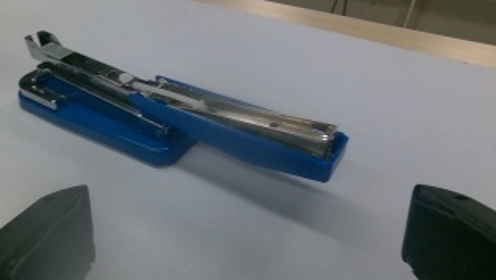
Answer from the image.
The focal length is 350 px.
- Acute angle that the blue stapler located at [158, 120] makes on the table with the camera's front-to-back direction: 64 deg
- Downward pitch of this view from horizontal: 39 deg
